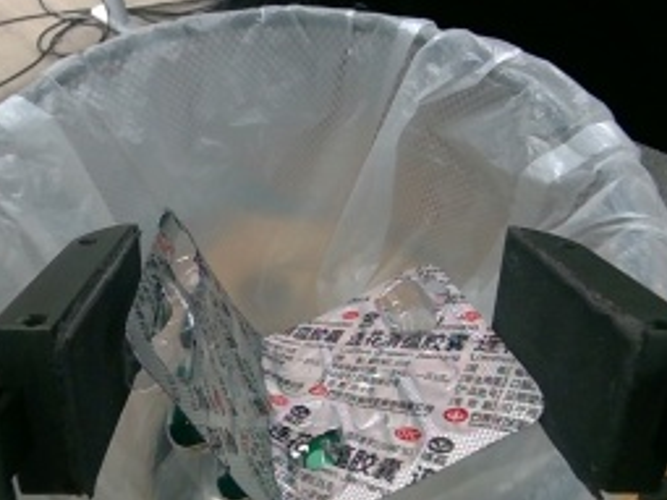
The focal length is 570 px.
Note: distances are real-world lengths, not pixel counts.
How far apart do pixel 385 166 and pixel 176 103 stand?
101mm

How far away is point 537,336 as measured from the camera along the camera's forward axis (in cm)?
10.1

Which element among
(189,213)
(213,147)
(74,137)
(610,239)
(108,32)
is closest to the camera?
(610,239)

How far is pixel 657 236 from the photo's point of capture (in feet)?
0.57

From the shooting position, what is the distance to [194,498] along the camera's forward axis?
14.46 inches

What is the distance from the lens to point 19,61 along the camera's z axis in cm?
176.0

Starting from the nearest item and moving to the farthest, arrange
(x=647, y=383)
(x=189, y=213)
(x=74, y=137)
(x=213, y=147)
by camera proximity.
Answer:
(x=647, y=383), (x=74, y=137), (x=213, y=147), (x=189, y=213)

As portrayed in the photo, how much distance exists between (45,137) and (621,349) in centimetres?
21.3

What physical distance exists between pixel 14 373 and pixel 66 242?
0.567 ft

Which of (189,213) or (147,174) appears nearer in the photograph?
(147,174)

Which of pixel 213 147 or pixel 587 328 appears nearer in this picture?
pixel 587 328

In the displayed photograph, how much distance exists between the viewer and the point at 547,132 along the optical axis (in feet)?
0.68

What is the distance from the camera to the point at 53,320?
0.234 feet

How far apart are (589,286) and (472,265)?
7.31 inches

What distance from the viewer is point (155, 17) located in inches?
75.18

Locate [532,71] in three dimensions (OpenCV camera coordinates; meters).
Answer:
(0.073, -0.066, 0.221)

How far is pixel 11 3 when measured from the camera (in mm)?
1971

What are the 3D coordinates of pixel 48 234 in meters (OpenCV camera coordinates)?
(-0.114, -0.006, 0.219)

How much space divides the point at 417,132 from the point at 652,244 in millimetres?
111

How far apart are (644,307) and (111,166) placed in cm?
22.5

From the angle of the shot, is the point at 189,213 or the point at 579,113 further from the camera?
the point at 189,213

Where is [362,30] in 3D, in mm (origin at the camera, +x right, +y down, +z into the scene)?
(12, -95, 250)

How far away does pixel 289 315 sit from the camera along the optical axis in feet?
1.24
